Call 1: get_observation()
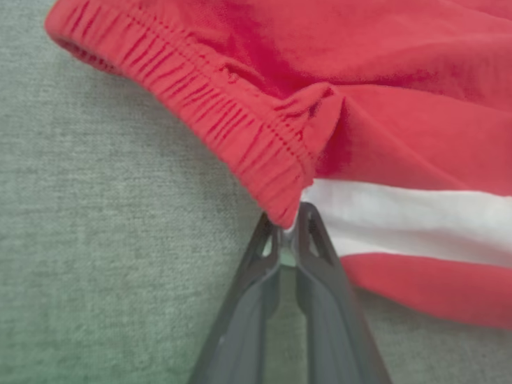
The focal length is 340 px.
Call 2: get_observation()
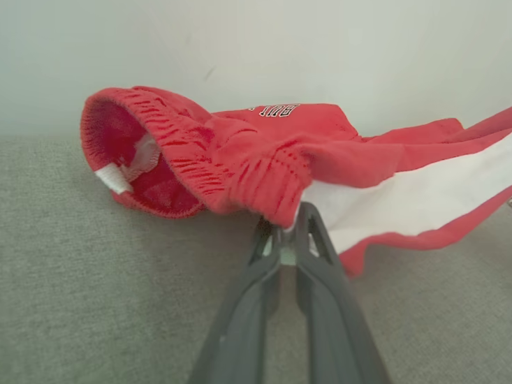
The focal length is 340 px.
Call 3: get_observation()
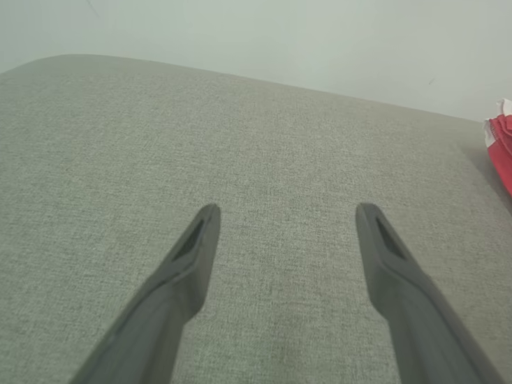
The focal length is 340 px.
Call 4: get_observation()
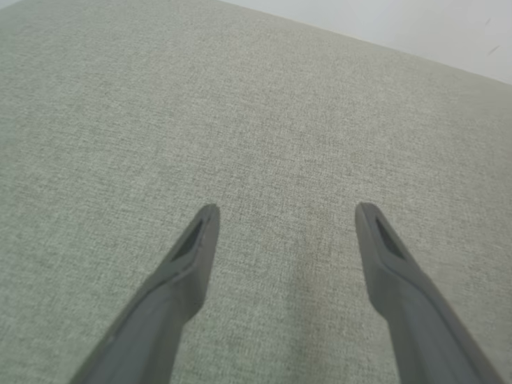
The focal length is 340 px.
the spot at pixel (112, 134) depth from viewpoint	0.195 meters.
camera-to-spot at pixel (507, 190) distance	0.201 meters.
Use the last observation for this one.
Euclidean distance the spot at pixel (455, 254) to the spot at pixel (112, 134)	0.194 meters.
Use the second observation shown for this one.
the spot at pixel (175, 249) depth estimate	0.192 meters.
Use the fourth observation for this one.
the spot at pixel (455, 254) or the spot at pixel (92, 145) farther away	The spot at pixel (92, 145).
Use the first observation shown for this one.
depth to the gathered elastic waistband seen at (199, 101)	0.097 meters.
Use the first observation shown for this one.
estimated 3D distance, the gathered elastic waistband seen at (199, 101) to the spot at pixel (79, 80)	0.059 meters.
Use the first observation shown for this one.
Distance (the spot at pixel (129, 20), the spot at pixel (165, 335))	0.088 meters.
